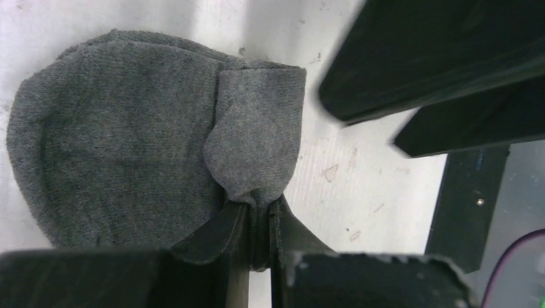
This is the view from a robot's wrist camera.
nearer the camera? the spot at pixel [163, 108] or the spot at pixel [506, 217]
the spot at pixel [163, 108]
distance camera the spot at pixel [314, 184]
185mm
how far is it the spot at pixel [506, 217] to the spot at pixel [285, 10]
408mm
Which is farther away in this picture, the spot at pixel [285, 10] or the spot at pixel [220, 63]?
the spot at pixel [285, 10]
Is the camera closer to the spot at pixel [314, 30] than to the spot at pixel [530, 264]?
yes
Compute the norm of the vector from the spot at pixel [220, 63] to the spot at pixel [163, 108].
30mm
